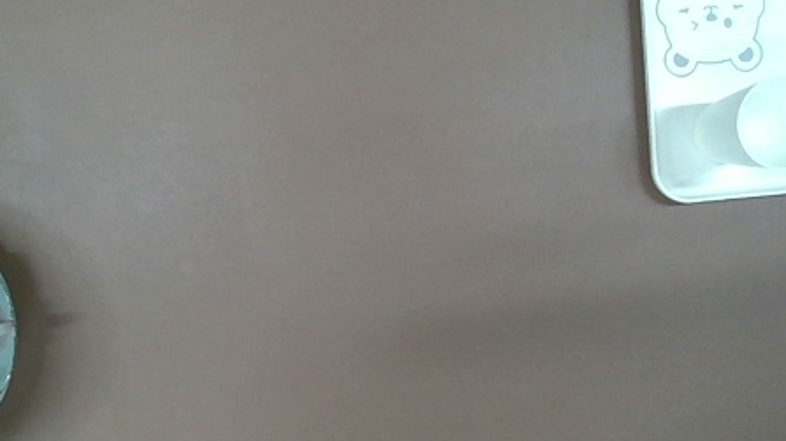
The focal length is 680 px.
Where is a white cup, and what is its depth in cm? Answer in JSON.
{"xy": [772, 125], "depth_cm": 54.0}
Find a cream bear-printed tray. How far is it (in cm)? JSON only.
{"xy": [728, 21], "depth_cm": 62.5}
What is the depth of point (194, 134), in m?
0.616
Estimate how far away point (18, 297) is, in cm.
62.0
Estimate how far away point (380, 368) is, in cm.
63.4
